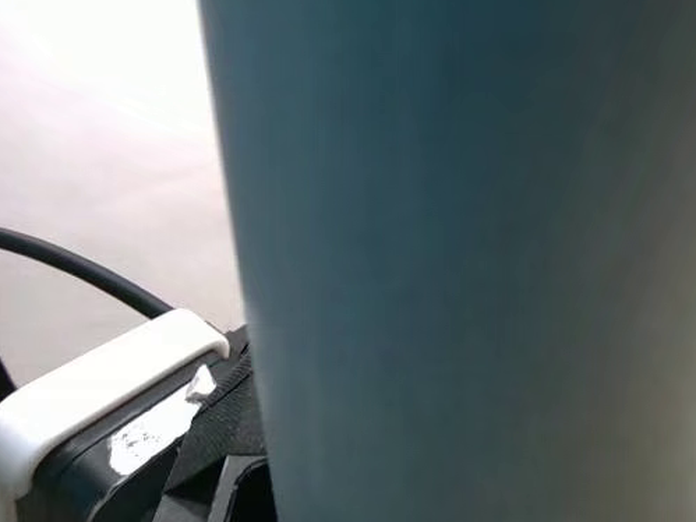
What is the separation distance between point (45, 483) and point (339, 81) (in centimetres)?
8.7

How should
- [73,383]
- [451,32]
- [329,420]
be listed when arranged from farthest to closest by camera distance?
[73,383]
[329,420]
[451,32]

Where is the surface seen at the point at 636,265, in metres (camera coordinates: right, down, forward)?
(0.023, 0.000, 0.044)

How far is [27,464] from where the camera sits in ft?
0.315

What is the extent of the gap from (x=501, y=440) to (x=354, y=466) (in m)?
0.016

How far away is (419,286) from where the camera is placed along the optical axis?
1.85 inches

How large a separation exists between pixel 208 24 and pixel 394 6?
0.062ft

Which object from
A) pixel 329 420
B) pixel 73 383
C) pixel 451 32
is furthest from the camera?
pixel 73 383

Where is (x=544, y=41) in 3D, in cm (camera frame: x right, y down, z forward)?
(1.3, -1.5, 3.7)

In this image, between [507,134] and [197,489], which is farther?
[197,489]

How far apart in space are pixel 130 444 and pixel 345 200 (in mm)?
71

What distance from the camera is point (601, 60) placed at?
0.121 feet

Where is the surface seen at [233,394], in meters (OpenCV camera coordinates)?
(-0.016, 0.018, 0.081)

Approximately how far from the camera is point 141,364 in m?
0.108

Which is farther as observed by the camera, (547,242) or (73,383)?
(73,383)

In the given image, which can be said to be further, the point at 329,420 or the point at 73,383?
the point at 73,383

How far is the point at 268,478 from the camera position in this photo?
69 millimetres

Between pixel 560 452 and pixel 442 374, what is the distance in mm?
14

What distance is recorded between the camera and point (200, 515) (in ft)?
0.212

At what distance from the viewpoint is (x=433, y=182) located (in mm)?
43

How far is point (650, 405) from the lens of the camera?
5.0 centimetres

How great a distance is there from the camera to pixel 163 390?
0.106 meters

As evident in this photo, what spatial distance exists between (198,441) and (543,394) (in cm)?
4.4
